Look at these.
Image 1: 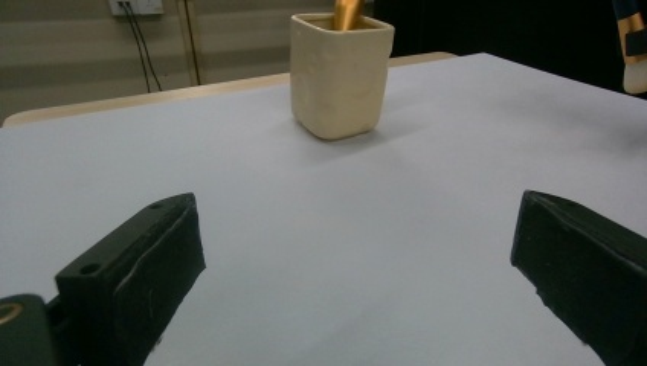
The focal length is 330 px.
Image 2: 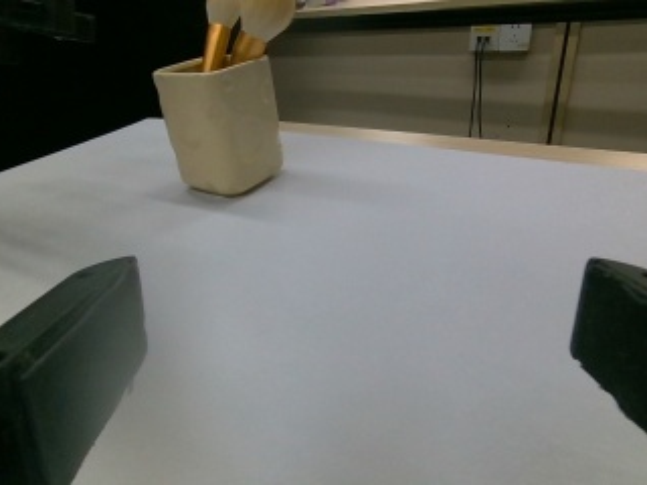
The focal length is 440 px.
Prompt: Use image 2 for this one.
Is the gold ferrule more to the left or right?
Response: left

